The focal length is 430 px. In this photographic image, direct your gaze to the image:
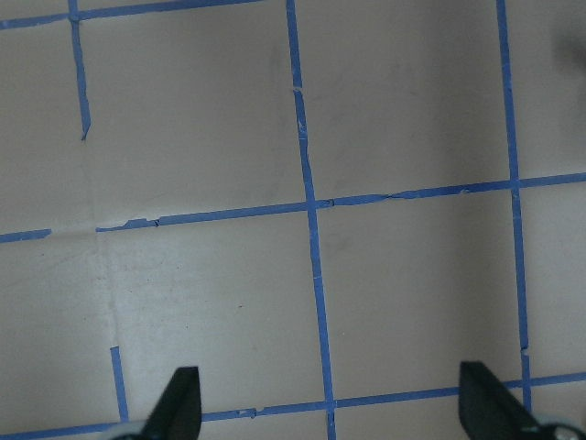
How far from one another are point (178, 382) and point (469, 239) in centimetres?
43.9

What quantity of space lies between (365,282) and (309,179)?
0.138 meters

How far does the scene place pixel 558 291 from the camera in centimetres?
50.5

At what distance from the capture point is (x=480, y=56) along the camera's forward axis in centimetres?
48.4

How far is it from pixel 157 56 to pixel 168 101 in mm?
51

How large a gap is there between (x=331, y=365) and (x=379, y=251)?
0.147m

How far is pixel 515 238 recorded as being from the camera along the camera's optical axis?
0.500m

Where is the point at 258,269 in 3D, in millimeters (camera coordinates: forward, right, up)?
(499, -42, -58)

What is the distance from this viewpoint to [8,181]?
0.489 m

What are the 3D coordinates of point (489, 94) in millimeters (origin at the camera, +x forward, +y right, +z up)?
(487, 223, 143)

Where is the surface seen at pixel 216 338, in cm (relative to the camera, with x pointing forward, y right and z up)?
(50.4, -9.3, -14.0)

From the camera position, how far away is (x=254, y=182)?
491 millimetres

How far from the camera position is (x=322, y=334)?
505 millimetres

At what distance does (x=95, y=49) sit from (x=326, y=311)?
39.8cm

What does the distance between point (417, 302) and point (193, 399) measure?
408 millimetres

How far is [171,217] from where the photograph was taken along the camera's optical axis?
493 millimetres

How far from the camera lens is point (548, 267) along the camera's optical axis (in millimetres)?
502

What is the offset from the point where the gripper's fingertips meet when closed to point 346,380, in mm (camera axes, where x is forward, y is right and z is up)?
(349, 50, -134)

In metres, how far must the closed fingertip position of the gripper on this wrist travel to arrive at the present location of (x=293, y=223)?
0.340

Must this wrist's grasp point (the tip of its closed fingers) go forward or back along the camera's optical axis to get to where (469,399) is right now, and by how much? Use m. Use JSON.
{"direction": "back", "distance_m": 0.024}

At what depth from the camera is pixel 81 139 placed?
48.6cm

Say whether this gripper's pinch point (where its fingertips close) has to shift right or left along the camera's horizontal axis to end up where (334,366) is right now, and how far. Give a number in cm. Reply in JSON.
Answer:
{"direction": "right", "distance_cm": 3.6}
